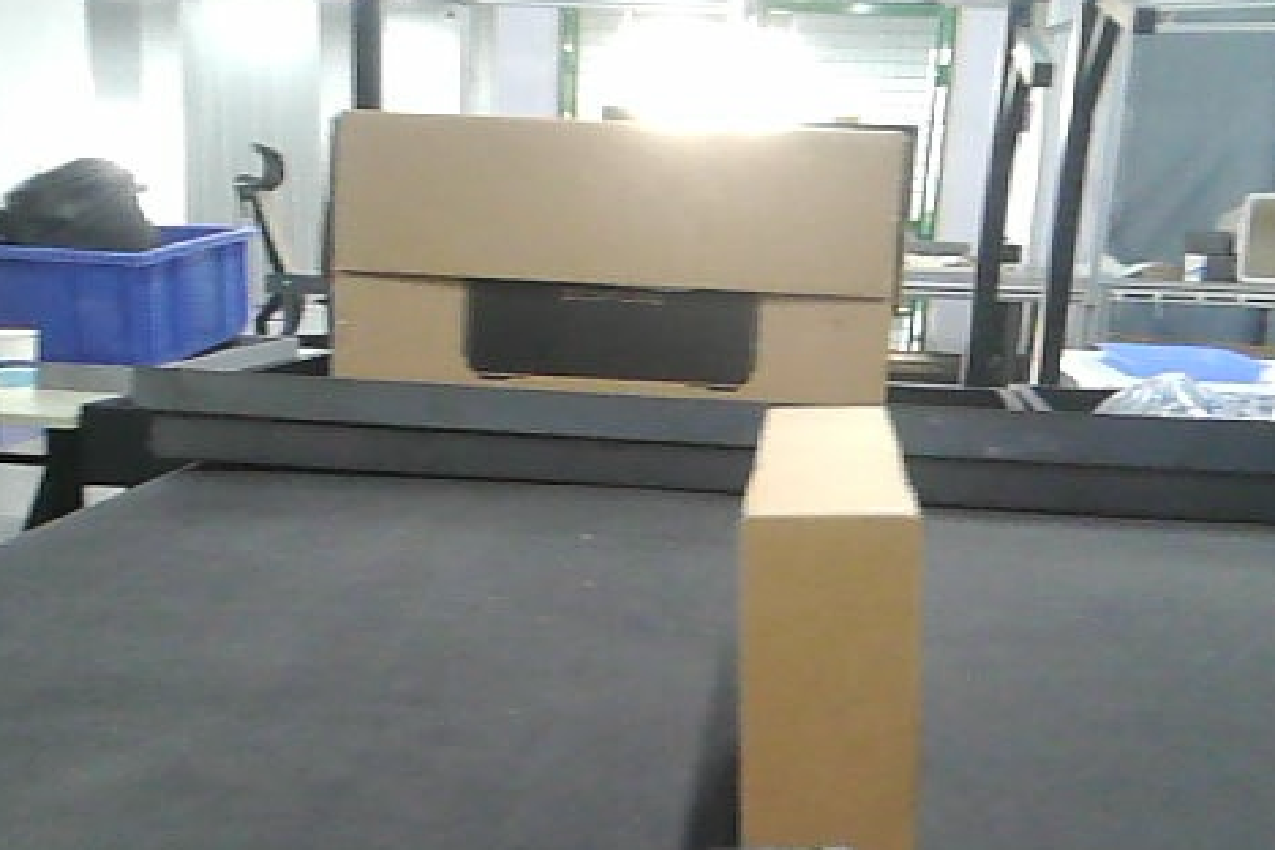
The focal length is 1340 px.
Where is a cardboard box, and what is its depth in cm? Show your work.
Pixel: (832, 546)
Endpoints: (742, 682), (919, 682)
Apparent size = 919 - 742 = 177 px
Physical size ~ 5.1 cm
Depth = focal length * physical size / apparent size = 1340 * 5.1 / 177 = 38.6 cm
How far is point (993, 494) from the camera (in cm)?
108.7
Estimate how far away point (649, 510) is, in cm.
104.4
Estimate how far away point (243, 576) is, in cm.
84.3
